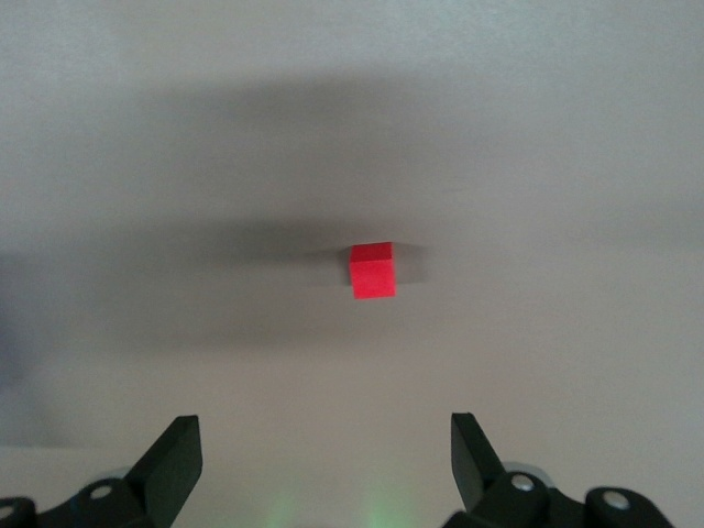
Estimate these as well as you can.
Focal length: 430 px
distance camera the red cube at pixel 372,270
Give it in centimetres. 34.9
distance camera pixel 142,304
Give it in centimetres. 42.2
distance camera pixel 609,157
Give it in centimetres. 32.8
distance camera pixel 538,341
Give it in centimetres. 41.0
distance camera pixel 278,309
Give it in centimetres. 41.4
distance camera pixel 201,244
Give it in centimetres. 38.7
